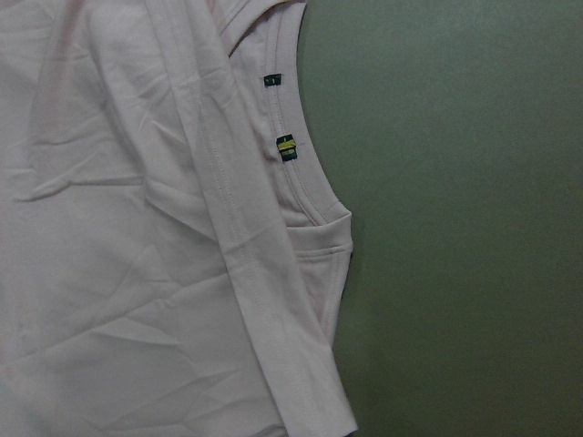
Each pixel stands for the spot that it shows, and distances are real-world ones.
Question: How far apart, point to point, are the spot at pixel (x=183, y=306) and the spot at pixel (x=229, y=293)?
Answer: 0.038 m

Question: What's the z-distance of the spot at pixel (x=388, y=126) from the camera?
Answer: 0.276 m

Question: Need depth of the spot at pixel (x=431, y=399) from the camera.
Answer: 0.261 m

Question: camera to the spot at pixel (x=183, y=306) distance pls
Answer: 0.309 m

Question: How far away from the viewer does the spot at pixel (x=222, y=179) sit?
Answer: 0.305 m

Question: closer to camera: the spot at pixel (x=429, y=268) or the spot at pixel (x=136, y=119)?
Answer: the spot at pixel (x=429, y=268)

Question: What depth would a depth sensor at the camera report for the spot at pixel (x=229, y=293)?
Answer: 0.300 m

